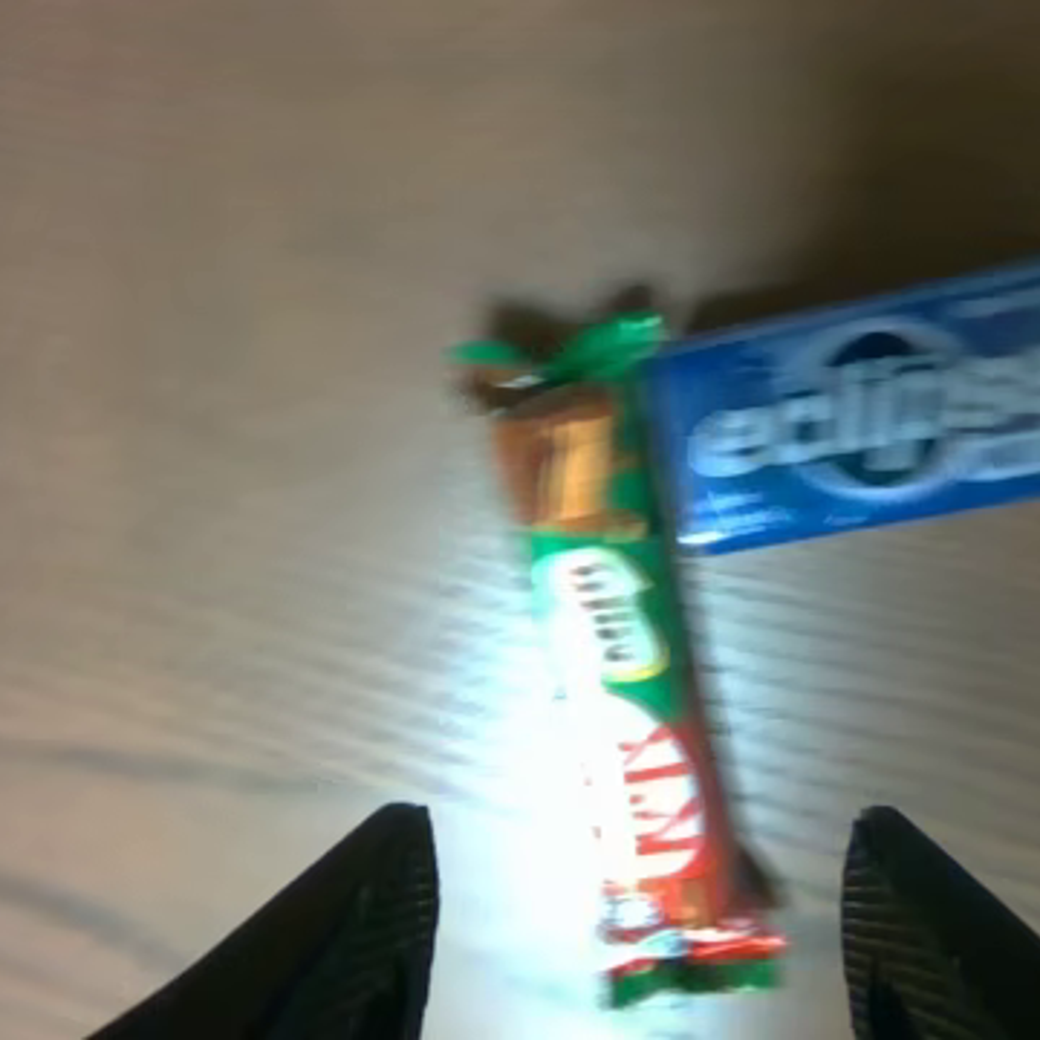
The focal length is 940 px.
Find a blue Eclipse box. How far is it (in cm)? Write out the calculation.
Position in the image: (943, 400)
Opposite edges: (886, 297), (924, 516)
Apparent span = √((924 - 886)² + (516 - 297)²) = 222 px
True span ≈ 3.7 cm
Depth = focal length · true span / apparent span = 940 · 3.7 / 222 = 15.7 cm
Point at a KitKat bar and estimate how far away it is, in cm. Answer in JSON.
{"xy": [691, 940], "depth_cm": 19.3}
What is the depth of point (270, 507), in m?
0.20
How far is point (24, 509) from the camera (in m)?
0.21
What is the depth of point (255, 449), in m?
0.20
